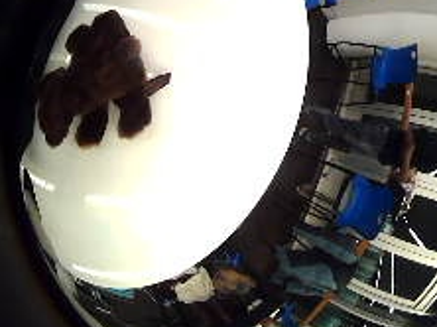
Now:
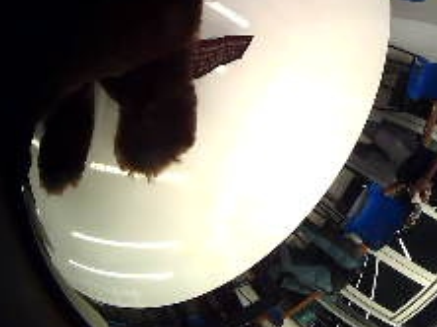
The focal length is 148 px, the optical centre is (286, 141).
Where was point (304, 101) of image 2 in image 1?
[216, 99]
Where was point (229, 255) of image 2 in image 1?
[190, 222]
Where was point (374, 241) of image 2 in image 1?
[367, 229]
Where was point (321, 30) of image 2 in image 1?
[220, 54]
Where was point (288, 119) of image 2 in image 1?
[207, 111]
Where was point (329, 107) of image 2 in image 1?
[243, 101]
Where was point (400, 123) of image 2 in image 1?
[378, 114]
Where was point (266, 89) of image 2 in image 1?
[187, 96]
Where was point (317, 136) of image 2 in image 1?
[239, 123]
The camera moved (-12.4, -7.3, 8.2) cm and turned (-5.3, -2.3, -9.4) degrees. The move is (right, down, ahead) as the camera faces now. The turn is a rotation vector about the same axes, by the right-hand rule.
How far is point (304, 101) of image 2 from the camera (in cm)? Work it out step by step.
Match in image 1: (216, 99)
Lens distortion: too large to triangulate
Depth ~ 17.1 cm
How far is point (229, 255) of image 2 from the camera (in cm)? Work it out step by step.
Match in image 1: (190, 222)
Lens distortion: too large to triangulate
Depth ~ 19.6 cm
